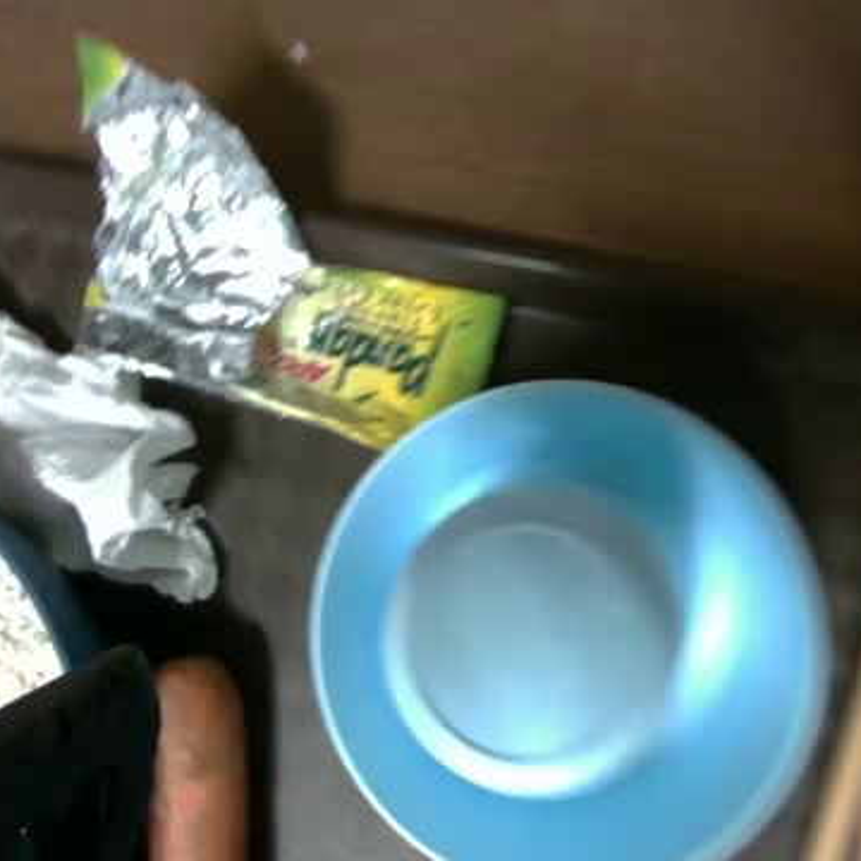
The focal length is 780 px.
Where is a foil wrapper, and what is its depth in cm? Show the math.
Pixel: (202, 249)
Opposite edges: (196, 94), (196, 383)
Span in pixels = 383 - 94 = 289 px
True span: about 8.2 cm
Distance = focal length * true span / span in pixels = 780 * 8.2 / 289 = 22.1 cm
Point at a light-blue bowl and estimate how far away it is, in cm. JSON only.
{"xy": [572, 642], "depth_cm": 14.2}
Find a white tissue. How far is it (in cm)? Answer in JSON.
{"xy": [72, 443], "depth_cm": 23.1}
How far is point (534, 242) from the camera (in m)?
0.248
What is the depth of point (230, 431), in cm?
24.9
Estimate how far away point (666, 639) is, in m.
0.141
